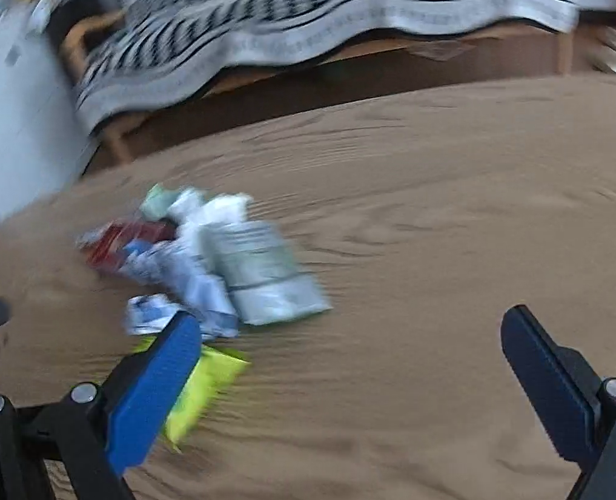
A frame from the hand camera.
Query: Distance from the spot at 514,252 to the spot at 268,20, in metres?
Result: Roughly 0.896 m.
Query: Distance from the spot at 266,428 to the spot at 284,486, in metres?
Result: Roughly 0.040 m.
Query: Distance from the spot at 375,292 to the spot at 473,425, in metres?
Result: Roughly 0.111 m.
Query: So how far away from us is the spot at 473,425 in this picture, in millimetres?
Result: It's roughly 176 mm from the lens.
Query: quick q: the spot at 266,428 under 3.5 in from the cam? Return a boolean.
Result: false
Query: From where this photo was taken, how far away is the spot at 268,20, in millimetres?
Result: That's 842 mm.
